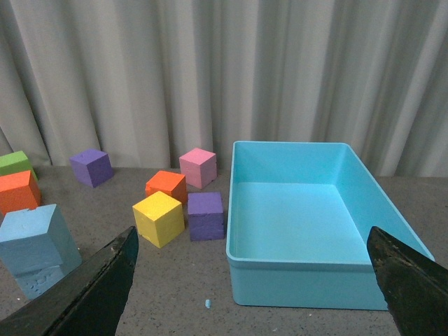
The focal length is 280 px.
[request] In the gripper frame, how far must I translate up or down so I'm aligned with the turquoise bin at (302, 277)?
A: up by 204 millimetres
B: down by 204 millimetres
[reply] B
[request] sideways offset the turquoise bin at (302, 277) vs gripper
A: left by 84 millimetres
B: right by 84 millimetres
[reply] B
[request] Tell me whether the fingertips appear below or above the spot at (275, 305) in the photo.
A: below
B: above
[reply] B
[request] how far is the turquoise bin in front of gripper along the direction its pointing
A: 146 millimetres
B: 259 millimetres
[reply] A
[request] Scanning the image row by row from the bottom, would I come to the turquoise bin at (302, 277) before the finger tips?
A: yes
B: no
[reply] A
